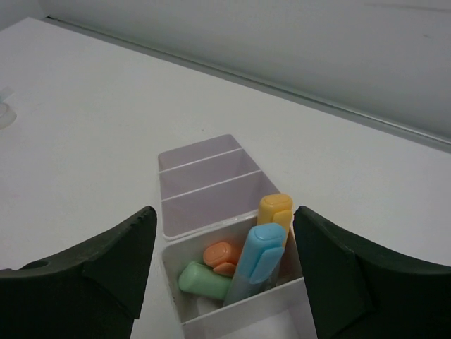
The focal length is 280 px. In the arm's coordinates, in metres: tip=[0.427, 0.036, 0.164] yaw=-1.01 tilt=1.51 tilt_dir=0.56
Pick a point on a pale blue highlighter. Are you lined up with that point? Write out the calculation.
Pale blue highlighter: at (263, 248)
Where the gripper would land if lowered straight down: (232, 261)
Error right in the picture ≈ 0.020 m
Error up in the picture ≈ -0.010 m (as if seen from straight overhead; perspective puts the point's pixel above the landing spot)
Picture right, in the arm's axes = (cos(yaw), sin(yaw)) = (cos(-1.01), sin(-1.01)) = (0.532, -0.847)
Picture up, in the arm's axes = (-sin(yaw), cos(yaw)) = (0.847, 0.532)
Move = error right × picture right + error up × picture up = 0.020 × (0.532, -0.847) + (-0.010) × (0.847, 0.532) = (0.002, -0.022) m
Goal = tip + move = (0.427, 0.036) + (0.002, -0.022) = (0.429, 0.014) m
Length of the move = √(0.002² + (-0.022)²) = 0.022 m
Lined up (within 0.02 m)? 0.022 ≥ 0.02, so no
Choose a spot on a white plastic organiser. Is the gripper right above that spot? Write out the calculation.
White plastic organiser: at (213, 186)
Where the gripper would land if lowered straight down: (232, 261)
Error right in the picture ≈ -0.015 m
Error up in the picture ≈ 0.066 m
Picture right, in the arm's axes = (cos(yaw), sin(yaw)) = (cos(-1.01), sin(-1.01)) = (0.532, -0.847)
Picture up, in the arm's axes = (-sin(yaw), cos(yaw)) = (0.847, 0.532)
Move = error right × picture right + error up × picture up = -0.015 × (0.532, -0.847) + 0.066 × (0.847, 0.532) = (0.048, 0.048) m
Goal = tip + move = (0.427, 0.036) + (0.048, 0.048) = (0.475, 0.084) m
Length of the move = √(0.048² + 0.048²) = 0.068 m
Lined up (within 0.02 m)? 0.068 ≥ 0.02, so no
